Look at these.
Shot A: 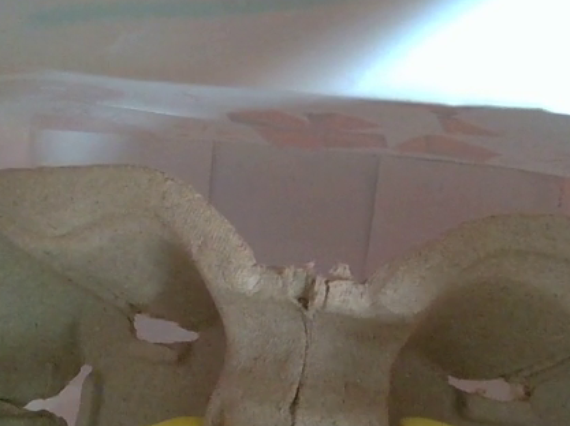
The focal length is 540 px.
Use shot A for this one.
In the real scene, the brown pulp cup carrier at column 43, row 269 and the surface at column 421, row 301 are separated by 76 mm, point to point.
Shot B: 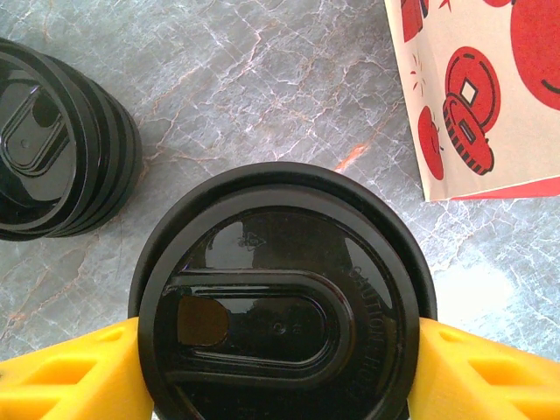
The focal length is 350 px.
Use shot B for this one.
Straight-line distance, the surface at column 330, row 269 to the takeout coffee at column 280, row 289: 14 mm.
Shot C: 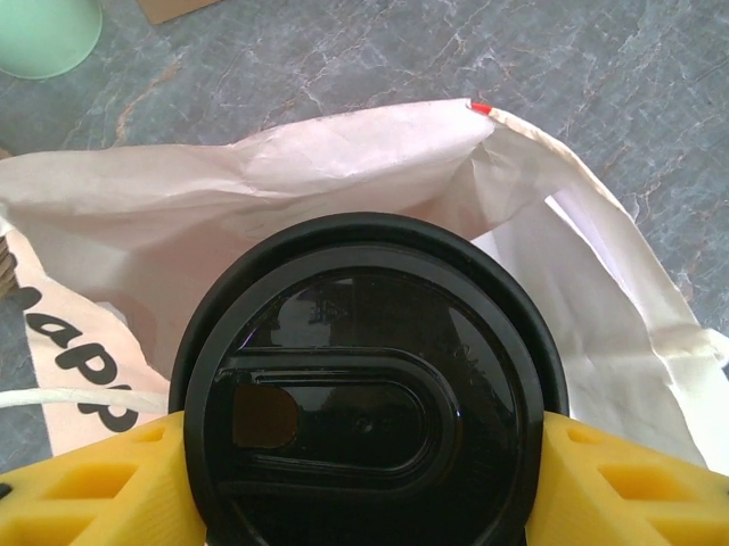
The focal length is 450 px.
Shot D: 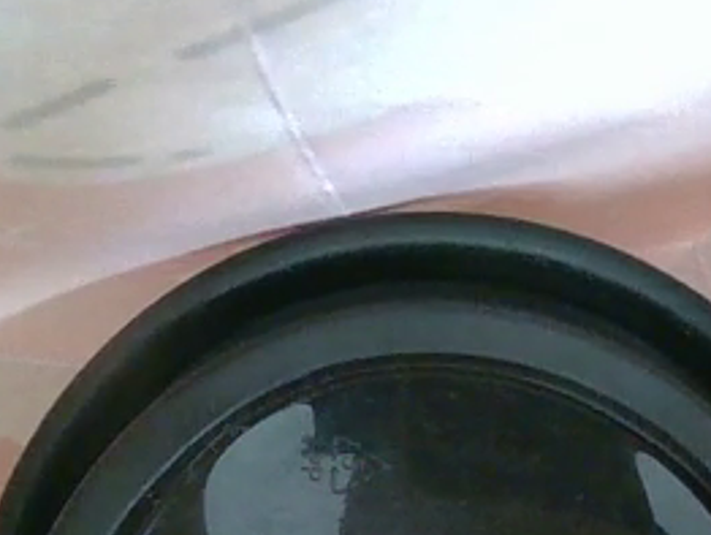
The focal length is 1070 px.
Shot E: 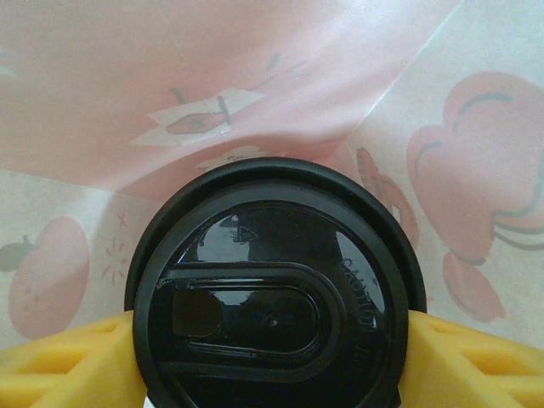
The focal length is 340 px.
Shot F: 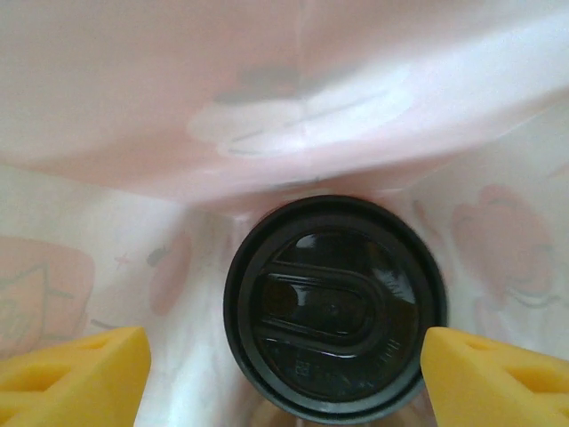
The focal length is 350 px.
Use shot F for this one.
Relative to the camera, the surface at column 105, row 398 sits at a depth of 73 mm.
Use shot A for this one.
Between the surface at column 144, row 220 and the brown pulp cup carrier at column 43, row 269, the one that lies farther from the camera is the brown pulp cup carrier at column 43, row 269.
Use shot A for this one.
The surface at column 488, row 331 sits 101 mm from the camera.
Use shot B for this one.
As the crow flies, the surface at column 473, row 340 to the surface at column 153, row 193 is 184 mm.
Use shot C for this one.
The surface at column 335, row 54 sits 382 mm from the camera.
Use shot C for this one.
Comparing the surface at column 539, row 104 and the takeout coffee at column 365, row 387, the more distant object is the surface at column 539, row 104.
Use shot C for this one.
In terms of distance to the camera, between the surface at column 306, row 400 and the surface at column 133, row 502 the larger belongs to the surface at column 306, row 400.
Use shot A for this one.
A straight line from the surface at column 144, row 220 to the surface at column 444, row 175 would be 148 mm long.
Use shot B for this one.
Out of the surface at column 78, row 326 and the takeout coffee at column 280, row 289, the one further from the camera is the surface at column 78, row 326.
